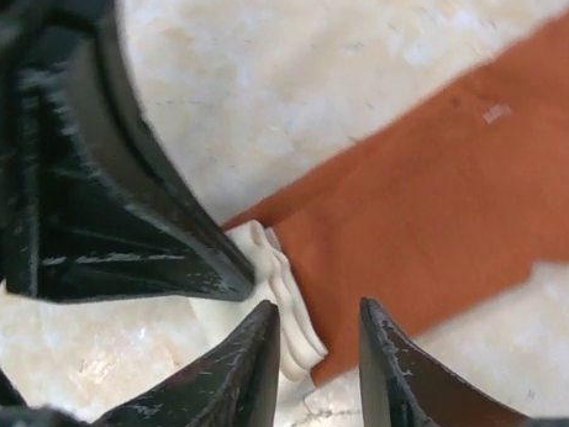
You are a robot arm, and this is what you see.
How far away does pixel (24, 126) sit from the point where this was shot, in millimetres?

Approx. 141 mm.

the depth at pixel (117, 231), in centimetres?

Approx. 19 cm.

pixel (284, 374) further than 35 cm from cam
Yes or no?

No.

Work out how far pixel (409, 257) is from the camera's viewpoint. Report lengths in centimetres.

Approx. 21 cm.

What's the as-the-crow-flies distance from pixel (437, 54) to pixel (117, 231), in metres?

Approx. 0.16 m.

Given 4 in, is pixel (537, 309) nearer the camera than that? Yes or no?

No.

